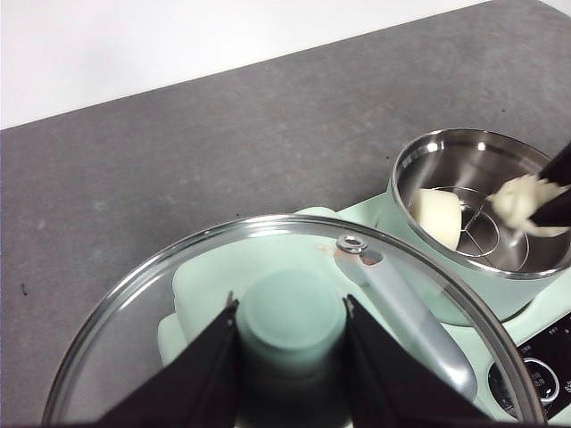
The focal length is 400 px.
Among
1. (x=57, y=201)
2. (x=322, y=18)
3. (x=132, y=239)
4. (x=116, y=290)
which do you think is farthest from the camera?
(x=322, y=18)

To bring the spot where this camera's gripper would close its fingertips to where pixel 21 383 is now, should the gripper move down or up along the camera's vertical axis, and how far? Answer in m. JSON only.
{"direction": "down", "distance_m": 0.120}

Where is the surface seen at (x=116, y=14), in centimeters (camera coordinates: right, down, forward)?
(-22.8, -25.9, 52.7)

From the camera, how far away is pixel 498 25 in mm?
802

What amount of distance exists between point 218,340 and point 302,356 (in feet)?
0.07

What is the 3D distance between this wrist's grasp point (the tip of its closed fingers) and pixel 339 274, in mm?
69

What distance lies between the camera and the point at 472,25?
2.616ft

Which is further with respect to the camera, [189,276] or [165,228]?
[165,228]

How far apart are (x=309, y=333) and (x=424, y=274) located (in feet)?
0.32

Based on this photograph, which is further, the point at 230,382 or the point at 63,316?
the point at 63,316

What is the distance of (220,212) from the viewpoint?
485mm

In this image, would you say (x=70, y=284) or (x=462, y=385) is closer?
(x=462, y=385)

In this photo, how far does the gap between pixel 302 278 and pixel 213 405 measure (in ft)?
0.15

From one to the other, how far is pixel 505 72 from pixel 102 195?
667mm

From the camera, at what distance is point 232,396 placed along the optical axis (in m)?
0.10

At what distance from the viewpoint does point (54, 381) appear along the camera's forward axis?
139 millimetres

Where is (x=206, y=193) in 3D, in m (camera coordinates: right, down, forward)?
(-0.106, -0.025, 0.502)

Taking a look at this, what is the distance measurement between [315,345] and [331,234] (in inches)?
3.71

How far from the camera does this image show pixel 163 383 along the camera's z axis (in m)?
0.08

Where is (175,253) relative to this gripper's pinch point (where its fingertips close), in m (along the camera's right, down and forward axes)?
(-0.051, -0.013, 0.052)

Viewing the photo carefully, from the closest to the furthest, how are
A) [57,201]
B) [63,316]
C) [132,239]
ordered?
[63,316] < [132,239] < [57,201]

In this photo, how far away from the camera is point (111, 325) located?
15.6 cm

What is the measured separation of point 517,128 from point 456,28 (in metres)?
0.29

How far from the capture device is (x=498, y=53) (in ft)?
2.41

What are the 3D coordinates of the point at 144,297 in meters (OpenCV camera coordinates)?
(-0.060, 0.034, 0.166)

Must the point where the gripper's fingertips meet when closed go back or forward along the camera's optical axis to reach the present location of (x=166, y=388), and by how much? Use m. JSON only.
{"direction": "back", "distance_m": 0.047}

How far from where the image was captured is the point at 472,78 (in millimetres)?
683
